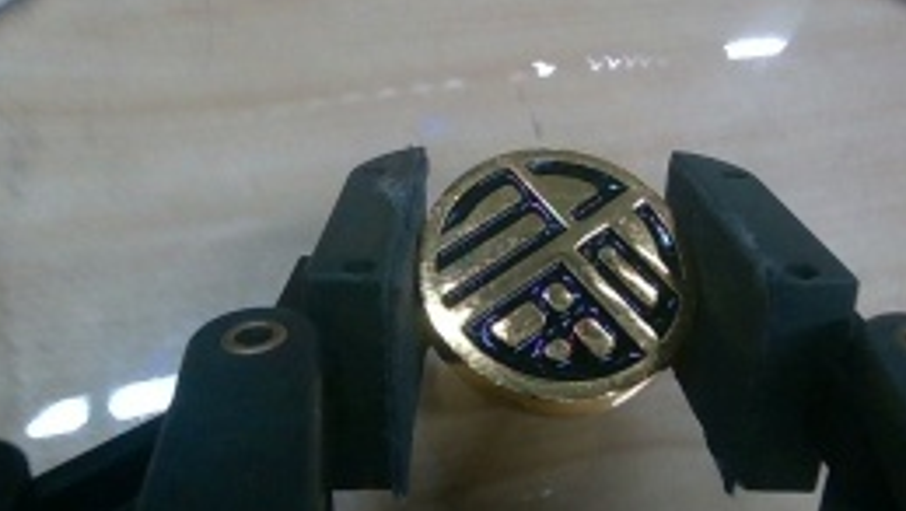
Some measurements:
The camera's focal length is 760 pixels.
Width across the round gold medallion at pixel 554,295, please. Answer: That'd be about 2.8 centimeters.
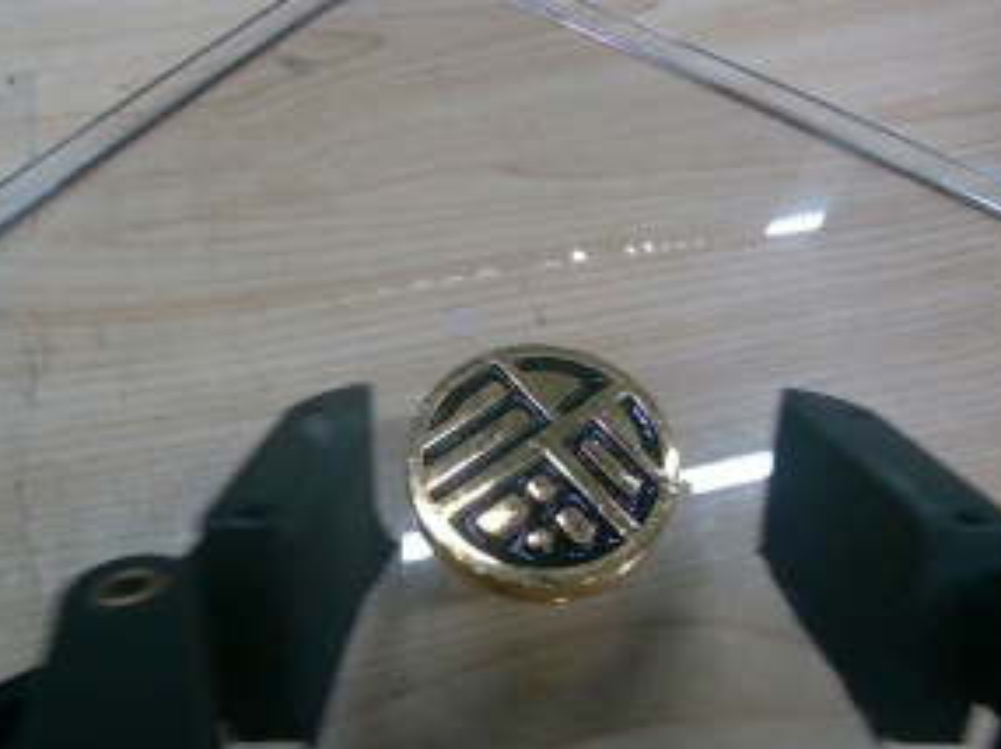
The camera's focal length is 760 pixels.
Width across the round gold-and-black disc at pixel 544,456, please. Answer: That'd be about 3.1 centimeters.
